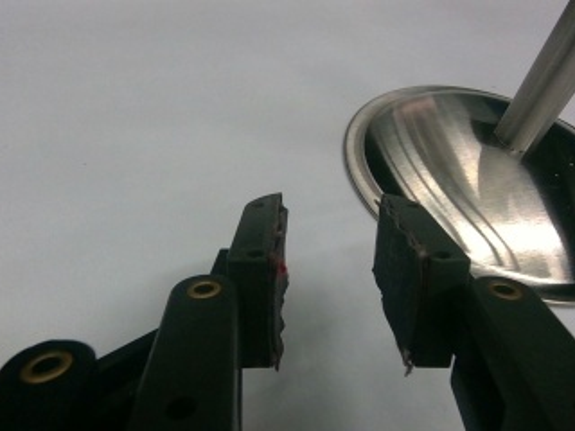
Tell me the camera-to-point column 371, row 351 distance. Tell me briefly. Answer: Around 12.2 centimeters.
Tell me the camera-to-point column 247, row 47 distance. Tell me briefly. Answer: Around 24.9 centimeters.
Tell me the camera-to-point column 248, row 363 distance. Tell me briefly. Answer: Around 7.9 centimeters.
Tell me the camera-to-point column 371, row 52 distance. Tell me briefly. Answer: Around 26.0 centimeters.
